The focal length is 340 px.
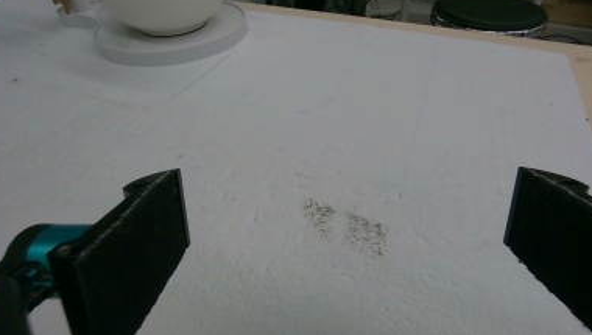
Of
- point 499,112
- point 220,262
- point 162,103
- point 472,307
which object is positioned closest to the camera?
point 472,307

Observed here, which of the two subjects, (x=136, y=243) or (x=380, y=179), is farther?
(x=380, y=179)

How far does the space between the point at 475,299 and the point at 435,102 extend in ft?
0.565

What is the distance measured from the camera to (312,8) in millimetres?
1716

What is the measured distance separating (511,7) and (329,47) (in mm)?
928

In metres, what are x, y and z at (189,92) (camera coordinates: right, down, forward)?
(-0.094, -0.066, 0.301)

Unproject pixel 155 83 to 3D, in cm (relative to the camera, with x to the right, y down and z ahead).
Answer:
(-13.0, -7.8, 31.6)

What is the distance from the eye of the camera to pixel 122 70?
0.336m

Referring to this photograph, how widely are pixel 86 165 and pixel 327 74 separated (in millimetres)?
210

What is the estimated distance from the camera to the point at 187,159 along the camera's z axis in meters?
0.234

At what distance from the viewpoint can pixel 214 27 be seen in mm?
374

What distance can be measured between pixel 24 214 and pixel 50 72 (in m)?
0.198

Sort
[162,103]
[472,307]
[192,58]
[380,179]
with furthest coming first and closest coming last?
[192,58]
[162,103]
[380,179]
[472,307]

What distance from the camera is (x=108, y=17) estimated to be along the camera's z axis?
40.6 centimetres

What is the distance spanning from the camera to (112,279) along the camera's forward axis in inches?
2.53

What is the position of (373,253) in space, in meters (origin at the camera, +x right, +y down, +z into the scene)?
(0.040, 0.045, 0.174)

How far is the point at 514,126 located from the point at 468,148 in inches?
2.02

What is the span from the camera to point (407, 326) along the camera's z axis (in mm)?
146

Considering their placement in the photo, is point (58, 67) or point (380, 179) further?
point (58, 67)

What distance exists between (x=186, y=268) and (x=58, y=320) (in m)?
0.057

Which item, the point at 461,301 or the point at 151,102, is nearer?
the point at 461,301

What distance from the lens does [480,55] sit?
336 millimetres

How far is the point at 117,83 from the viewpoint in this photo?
318mm
